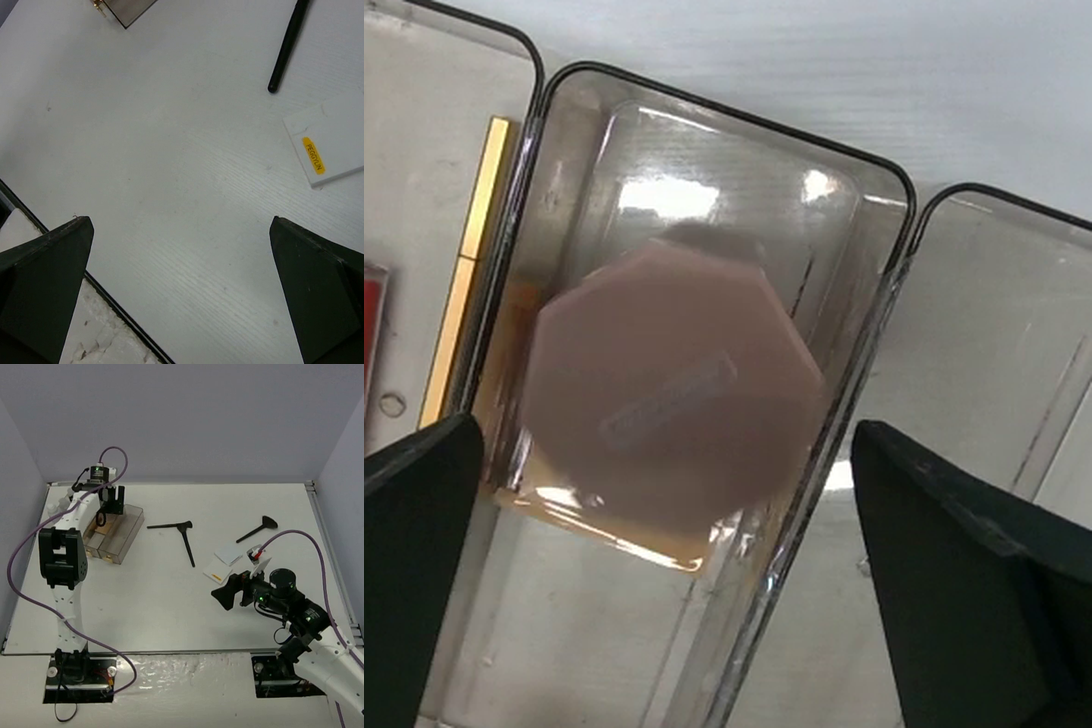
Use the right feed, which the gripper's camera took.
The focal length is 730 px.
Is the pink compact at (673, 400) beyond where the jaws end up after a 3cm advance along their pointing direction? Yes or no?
no

